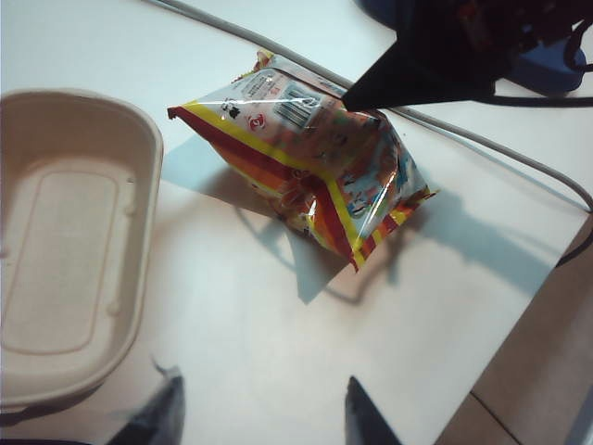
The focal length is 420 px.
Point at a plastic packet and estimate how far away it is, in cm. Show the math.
Location: (334, 171)
Edge pixels: (237, 79), (397, 226)
Span in pixels = √((397 - 237)² + (226 - 79)²) = 217 px
Physical span ≈ 14.4 cm
Depth = focal length × physical span / span in pixels = 420 × 14.4 / 217 = 27.9 cm
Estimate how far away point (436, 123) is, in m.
0.419
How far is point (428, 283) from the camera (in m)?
0.338
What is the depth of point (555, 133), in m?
0.462
